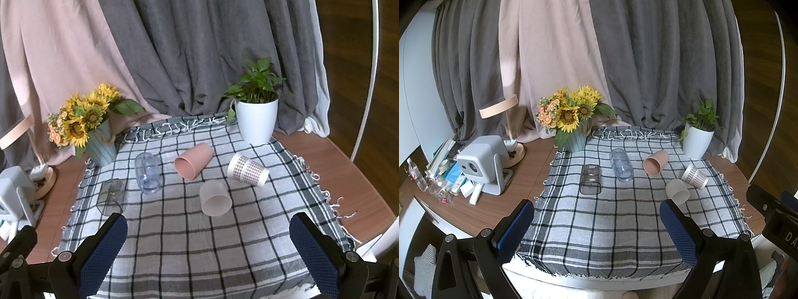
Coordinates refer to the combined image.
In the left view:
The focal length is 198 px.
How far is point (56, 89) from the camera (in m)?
0.545
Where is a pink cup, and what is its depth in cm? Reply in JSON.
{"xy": [193, 159], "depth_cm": 52.9}
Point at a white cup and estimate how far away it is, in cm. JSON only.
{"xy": [214, 198], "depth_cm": 43.0}
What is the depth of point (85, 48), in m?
0.510
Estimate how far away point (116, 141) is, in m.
0.730
